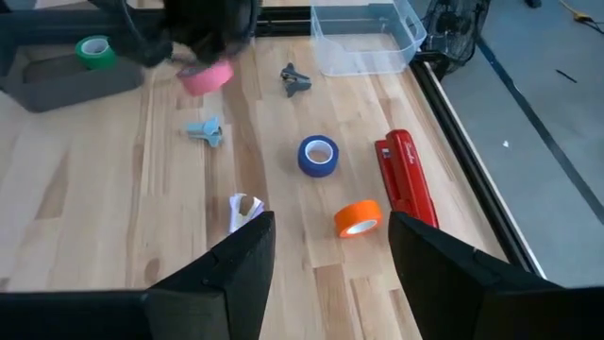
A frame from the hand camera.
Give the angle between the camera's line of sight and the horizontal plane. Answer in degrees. 59
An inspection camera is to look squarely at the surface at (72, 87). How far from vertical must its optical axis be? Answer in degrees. 88
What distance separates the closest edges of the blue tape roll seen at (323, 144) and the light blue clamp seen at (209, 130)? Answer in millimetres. 122
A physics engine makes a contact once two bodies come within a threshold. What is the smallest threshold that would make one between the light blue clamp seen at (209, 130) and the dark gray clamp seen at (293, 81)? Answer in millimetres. 137
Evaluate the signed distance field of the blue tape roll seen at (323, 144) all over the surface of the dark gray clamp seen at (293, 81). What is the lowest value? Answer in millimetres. 111
